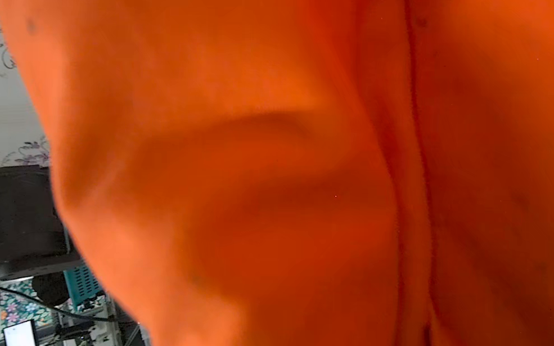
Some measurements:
With the spot at pixel (522, 36) set to zero depth, the spot at pixel (30, 211) sits at 0.31 metres.
The distance from the camera to the spot at pixel (37, 219) is 0.35 metres.
The camera is separated from the spot at pixel (552, 30) by 0.04 metres.
